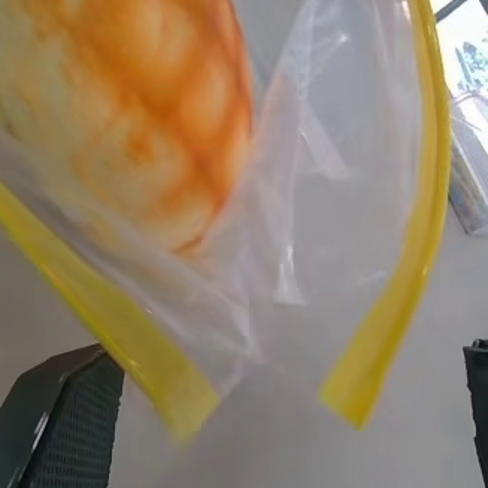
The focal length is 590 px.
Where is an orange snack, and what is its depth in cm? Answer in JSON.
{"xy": [115, 54], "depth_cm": 10.2}
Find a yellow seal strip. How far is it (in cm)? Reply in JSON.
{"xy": [121, 341], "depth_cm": 8.9}
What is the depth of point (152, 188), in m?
0.114
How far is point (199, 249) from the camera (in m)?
0.137
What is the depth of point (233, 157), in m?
0.128
